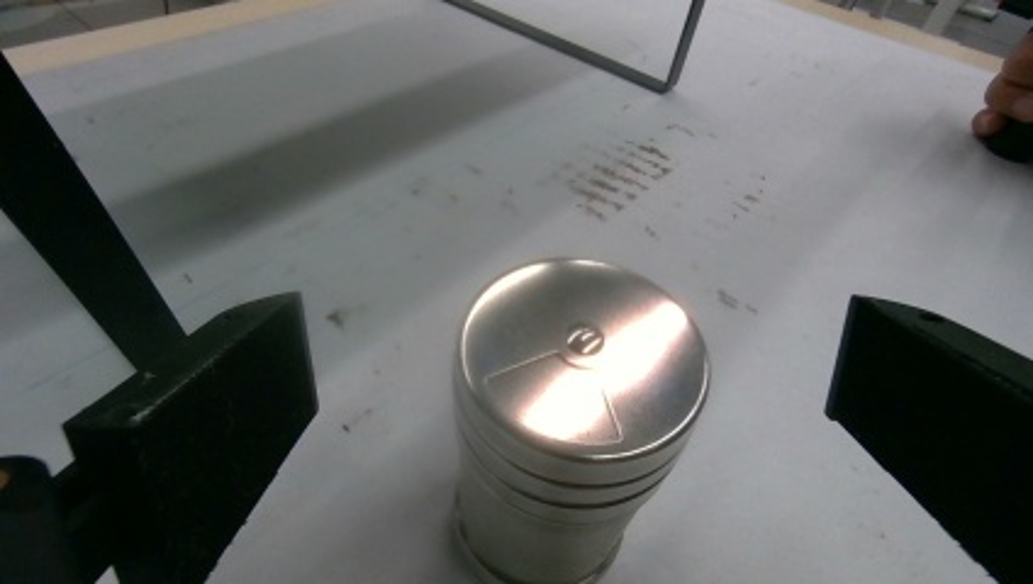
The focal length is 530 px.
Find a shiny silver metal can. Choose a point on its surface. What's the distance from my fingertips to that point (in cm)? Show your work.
Where the fingertips would meet: at (562, 327), depth ≈ 11.4 cm
Shiny silver metal can: at (583, 368), depth ≈ 8.0 cm
Forward = object depth - fingertip depth = 8.0 - 11.4 = -3.4 cm
Right of the fingertips ≈ 0.0 cm
Down from the fingertips ≈ 0.4 cm
Total distance = sqrt(forward^2 + right^2 + down^2) = sqrt((-3.4)^2 + 0.0^2 + 0.4^2) = 3.4 cm
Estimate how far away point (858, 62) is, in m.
0.39
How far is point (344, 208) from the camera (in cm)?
22.2
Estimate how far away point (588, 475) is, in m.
0.07
